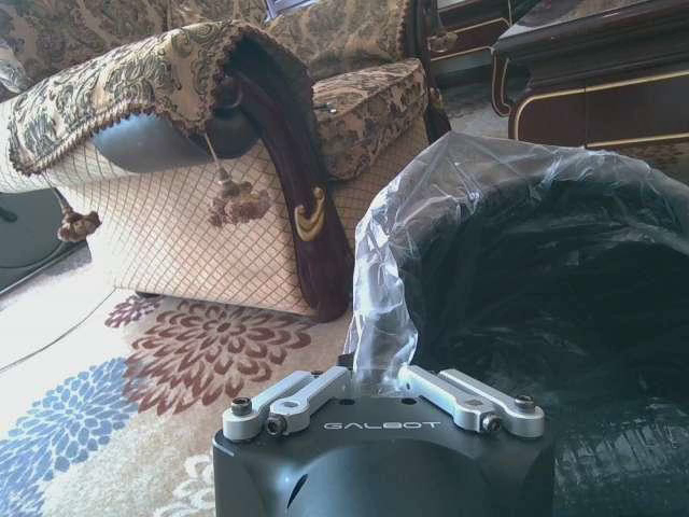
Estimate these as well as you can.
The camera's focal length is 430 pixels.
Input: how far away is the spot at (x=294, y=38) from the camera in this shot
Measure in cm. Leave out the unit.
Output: 152.8
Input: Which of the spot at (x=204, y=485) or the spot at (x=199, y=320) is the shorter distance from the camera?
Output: spot at (x=204, y=485)
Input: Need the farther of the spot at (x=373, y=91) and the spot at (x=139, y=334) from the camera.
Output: spot at (x=139, y=334)
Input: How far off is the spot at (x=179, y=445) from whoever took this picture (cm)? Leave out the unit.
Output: 85.7
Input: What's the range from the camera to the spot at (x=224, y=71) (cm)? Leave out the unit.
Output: 66.6
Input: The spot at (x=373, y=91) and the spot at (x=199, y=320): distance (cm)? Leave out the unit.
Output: 80.0
